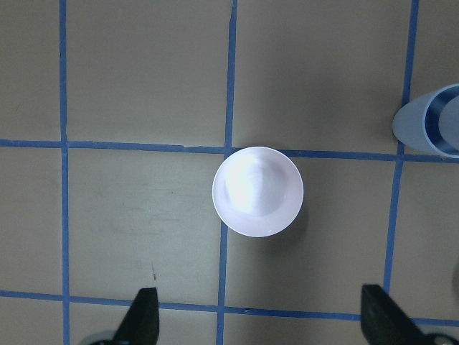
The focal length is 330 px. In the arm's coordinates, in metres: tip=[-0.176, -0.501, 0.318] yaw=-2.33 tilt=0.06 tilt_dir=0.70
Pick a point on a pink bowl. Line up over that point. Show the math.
Pink bowl: pixel (257, 190)
Spot straight below the gripper: (253, 192)
Error right in the picture ≈ 0.006 m
Error up in the picture ≈ 0.003 m
Picture right, in the arm's axes = (cos(yaw), sin(yaw)) = (cos(-2.33), sin(-2.33)) = (-0.688, -0.725)
Picture up, in the arm's axes = (-sin(yaw), cos(yaw)) = (0.725, -0.688)
Move = error right × picture right + error up × picture up = 0.006 × (-0.688, -0.725) + 0.003 × (0.725, -0.688) = (-0.002, -0.006) m
Goal = tip + move = (-0.176, -0.501) + (-0.002, -0.006) = (-0.178, -0.507) m
Distance to move = √((-0.002)² + (-0.006)²) = 0.006 m
Lined up before moving (within 0.02 m)? 0.006 < 0.02, so yes
